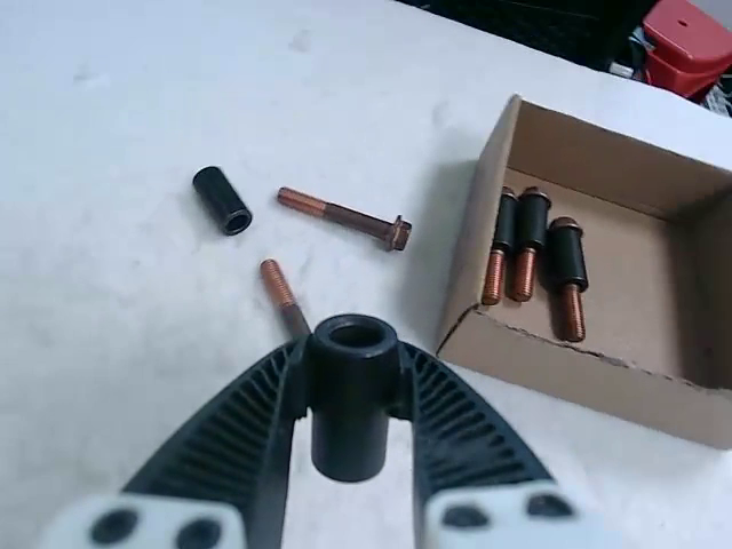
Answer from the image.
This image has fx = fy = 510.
> The spot at pixel column 78, row 353 — depth?
A) 22 cm B) 35 cm
A
> Looking from the camera, how much further away is the box @ column 549, row 355 than the black sleeve @ column 351, row 402?
A) 13 cm B) 9 cm
B
> Estimate the true distance between the black sleeve @ column 351, row 402 and the box @ column 549, row 355.
A) 24 cm B) 12 cm C) 47 cm D) 6 cm
B
